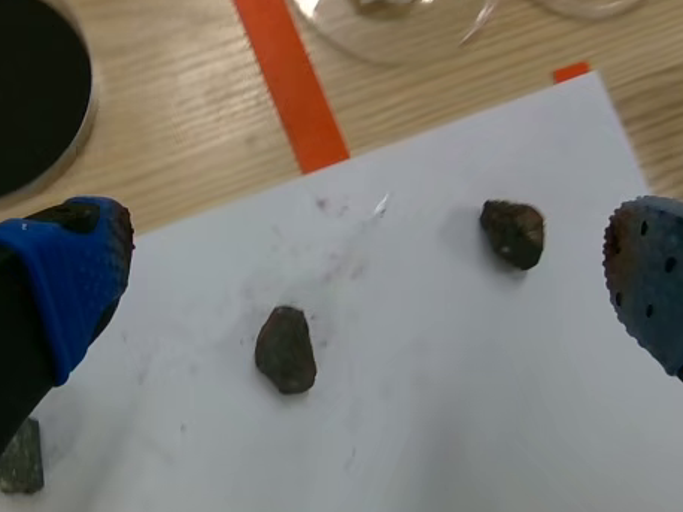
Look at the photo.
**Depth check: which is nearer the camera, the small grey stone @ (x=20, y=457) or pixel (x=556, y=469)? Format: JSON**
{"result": "small grey stone @ (x=20, y=457)"}

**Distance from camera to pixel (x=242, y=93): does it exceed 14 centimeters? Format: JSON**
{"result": true}

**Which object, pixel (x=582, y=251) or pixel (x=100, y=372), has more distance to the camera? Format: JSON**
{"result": "pixel (x=582, y=251)"}

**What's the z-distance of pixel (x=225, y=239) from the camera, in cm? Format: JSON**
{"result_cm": 20.8}

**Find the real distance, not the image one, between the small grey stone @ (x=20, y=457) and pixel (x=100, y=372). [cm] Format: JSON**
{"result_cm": 3.4}

